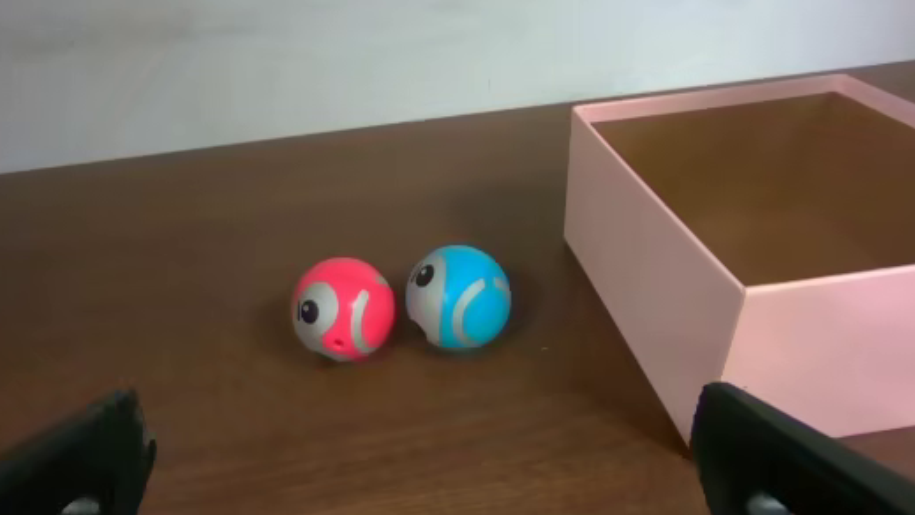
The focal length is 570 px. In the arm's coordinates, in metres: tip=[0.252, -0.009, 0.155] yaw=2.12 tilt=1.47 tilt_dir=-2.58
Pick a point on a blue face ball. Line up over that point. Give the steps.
Blue face ball: pixel (457, 290)
Going straight down, the gripper lands: below the image
Error right in the image ≈ 0.007 m
Error up in the image ≈ 0.173 m
Image right, in the arm's axes = (cos(yaw), sin(yaw)) = (cos(2.12), sin(2.12)) = (-0.522, 0.853)
Image up, in the arm's axes = (-sin(yaw), cos(yaw)) = (-0.853, -0.522)
Move = error right · image right + error up · image up = 0.007 · (-0.522, 0.853) + 0.173 · (-0.853, -0.522) = (-0.151, -0.084) m
Target = tip + move = (0.252, -0.009) + (-0.151, -0.084) = (0.101, -0.093) m
Distance to move = √((-0.151)² + (-0.084)²) = 0.173 m
Lined up already (within 0.02 m)? 0.173 ≥ 0.02, so no
